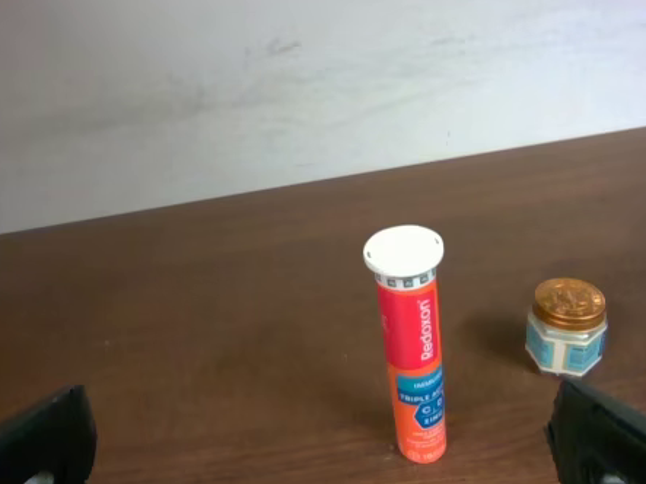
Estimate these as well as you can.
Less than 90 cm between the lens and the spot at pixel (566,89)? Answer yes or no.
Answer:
yes
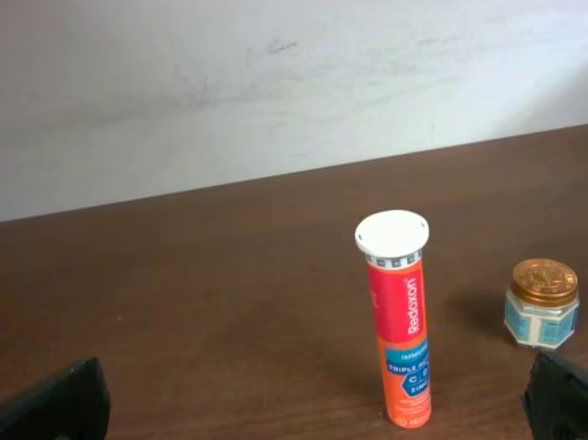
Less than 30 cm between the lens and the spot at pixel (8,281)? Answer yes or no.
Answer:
no
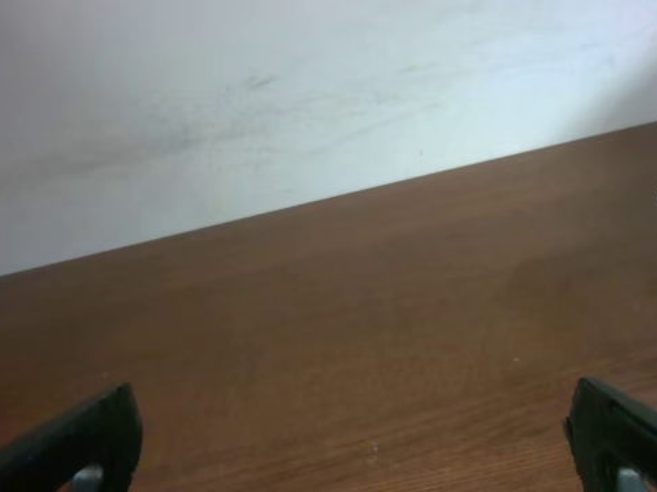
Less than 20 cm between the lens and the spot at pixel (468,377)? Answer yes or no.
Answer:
no
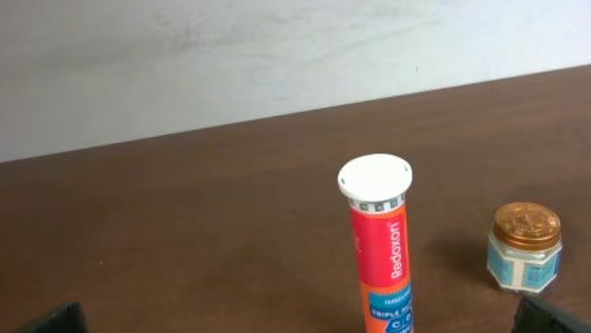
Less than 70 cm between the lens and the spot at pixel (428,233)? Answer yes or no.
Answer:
yes
